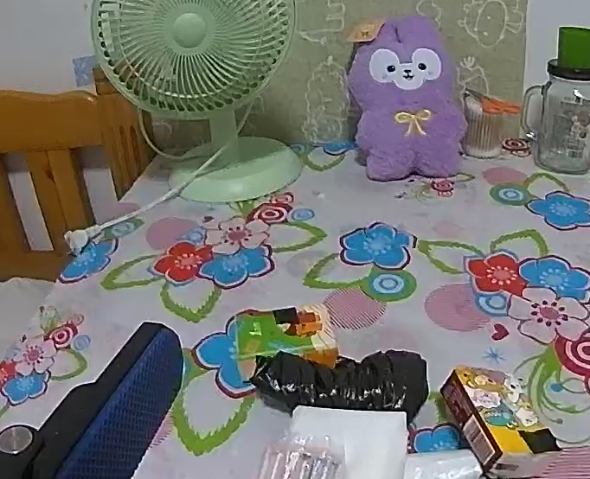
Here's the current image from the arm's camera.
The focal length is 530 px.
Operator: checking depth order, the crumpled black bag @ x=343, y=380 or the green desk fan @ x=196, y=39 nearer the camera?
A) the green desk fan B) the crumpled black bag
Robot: B)
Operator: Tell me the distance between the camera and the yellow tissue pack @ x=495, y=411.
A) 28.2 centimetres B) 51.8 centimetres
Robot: A)
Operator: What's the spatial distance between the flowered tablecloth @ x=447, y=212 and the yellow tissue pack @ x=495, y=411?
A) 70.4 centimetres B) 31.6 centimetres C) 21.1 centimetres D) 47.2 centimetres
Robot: B)
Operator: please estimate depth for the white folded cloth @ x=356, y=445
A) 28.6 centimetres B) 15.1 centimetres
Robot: A)
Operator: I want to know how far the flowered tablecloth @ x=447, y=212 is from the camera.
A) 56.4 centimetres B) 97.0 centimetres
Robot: A)
